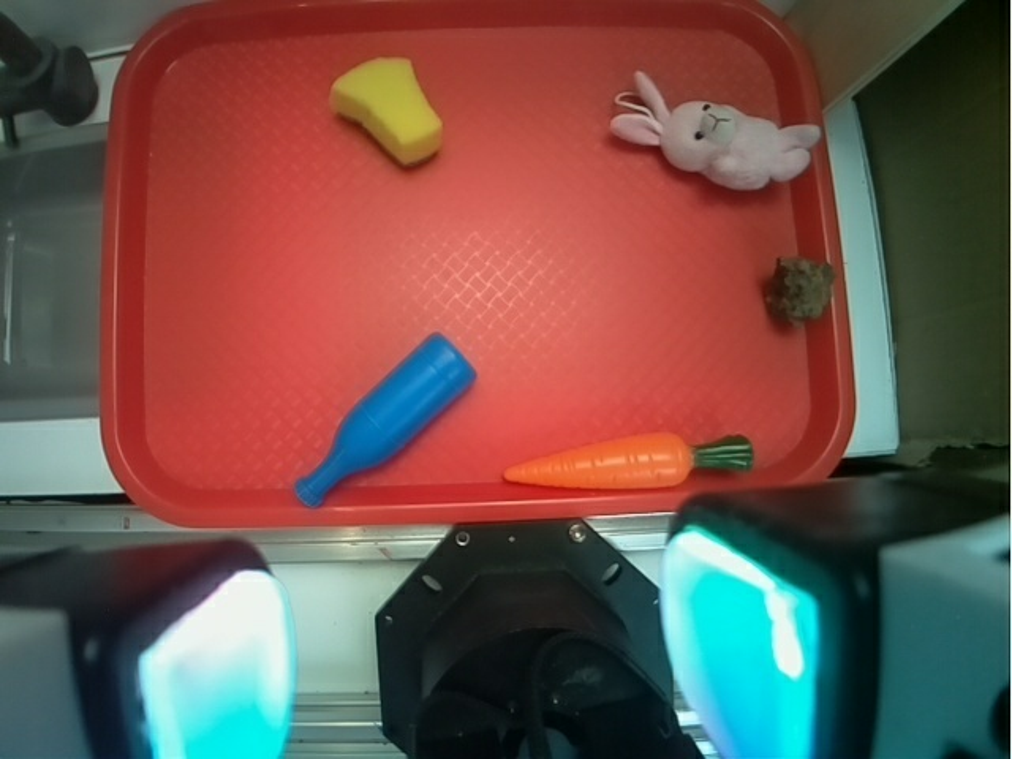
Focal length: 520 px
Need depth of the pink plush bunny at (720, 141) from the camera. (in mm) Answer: ~276 millimeters
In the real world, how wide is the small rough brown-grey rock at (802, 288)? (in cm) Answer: ~3.5 centimeters
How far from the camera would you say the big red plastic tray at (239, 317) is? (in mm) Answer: ~290 millimeters
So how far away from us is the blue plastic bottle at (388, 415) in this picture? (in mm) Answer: ~260 millimeters
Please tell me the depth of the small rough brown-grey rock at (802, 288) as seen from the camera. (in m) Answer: ~0.268 meters
